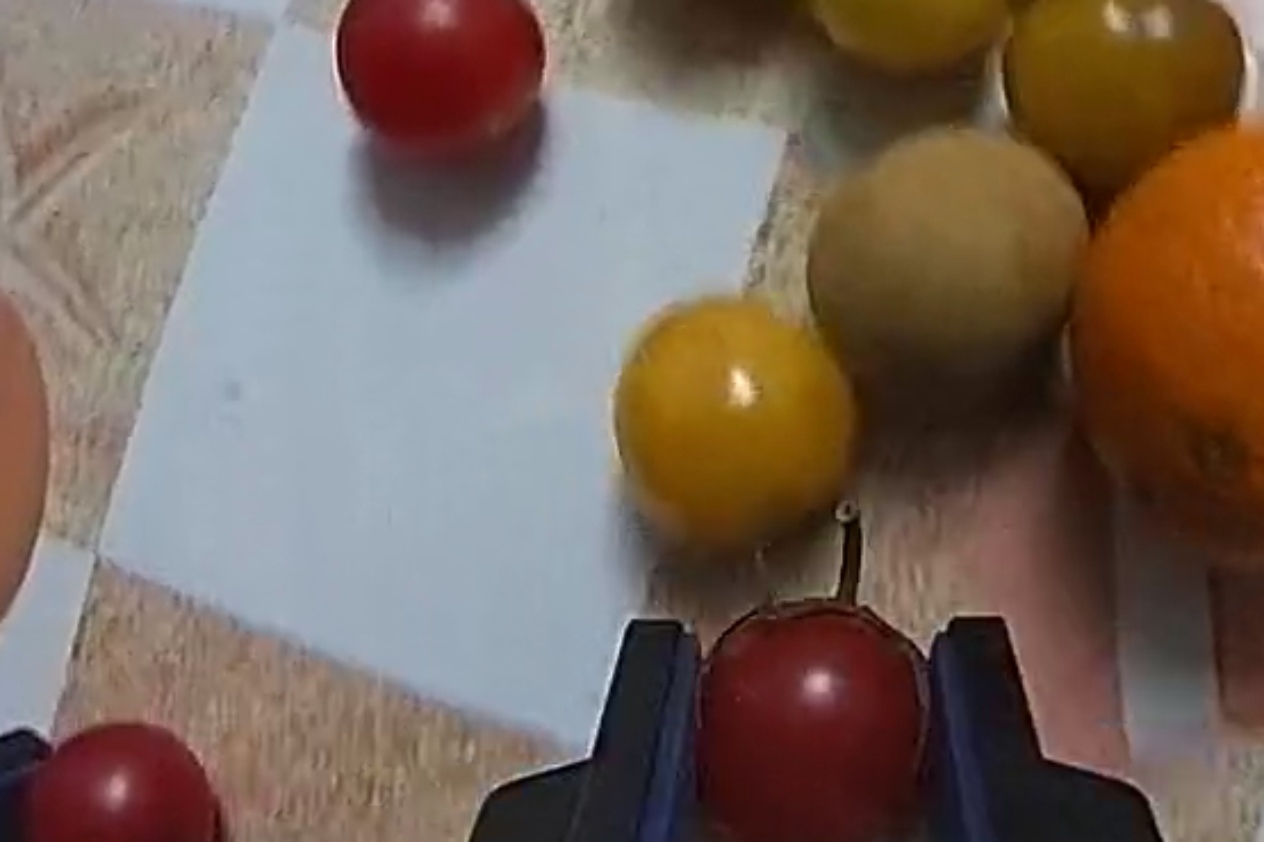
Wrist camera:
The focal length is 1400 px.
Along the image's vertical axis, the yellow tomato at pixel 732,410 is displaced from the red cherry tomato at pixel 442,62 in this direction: down.
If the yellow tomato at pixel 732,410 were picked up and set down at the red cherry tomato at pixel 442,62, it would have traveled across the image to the left.
